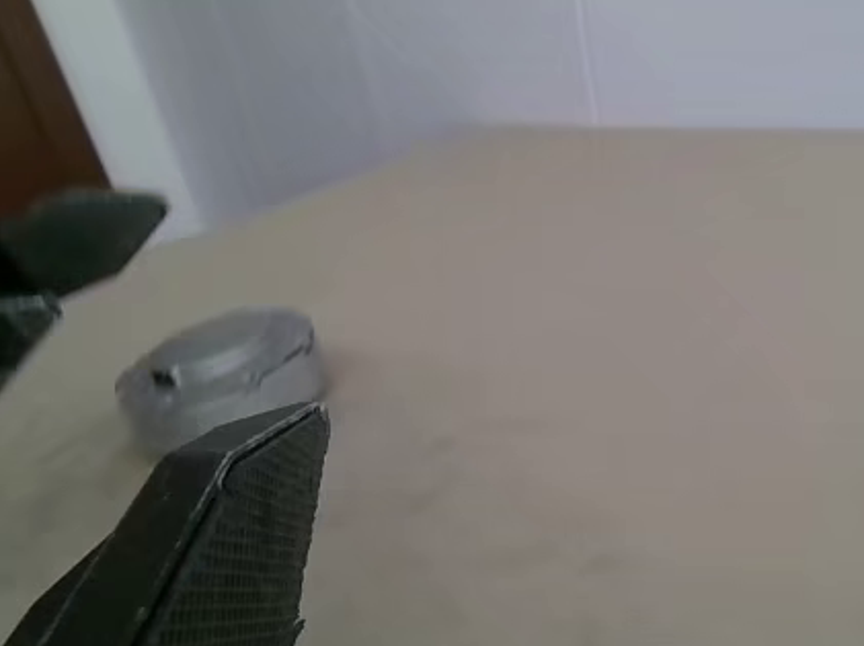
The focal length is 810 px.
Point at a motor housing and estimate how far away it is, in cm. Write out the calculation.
Location: (216, 374)
Opposite edges: (122, 409), (317, 340)
Size in pixels = √((317 - 122)² + (409 - 340)²) = 207 px
Physical size ≈ 8.9 cm
Depth = focal length · physical size / size in pixels = 810 · 8.9 / 207 = 34.8 cm
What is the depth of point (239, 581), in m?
0.074
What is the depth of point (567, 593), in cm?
23.4
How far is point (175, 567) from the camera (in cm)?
6.5
